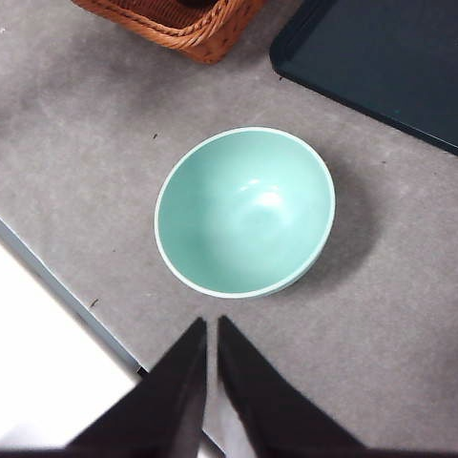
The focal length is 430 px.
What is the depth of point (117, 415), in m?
0.075
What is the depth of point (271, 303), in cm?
30.5
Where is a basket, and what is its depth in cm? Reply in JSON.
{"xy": [200, 32], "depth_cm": 33.8}
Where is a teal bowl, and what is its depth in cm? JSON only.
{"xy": [245, 205], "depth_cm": 33.5}
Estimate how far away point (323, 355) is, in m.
0.280
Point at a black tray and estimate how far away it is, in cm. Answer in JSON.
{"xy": [417, 64], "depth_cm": 33.0}
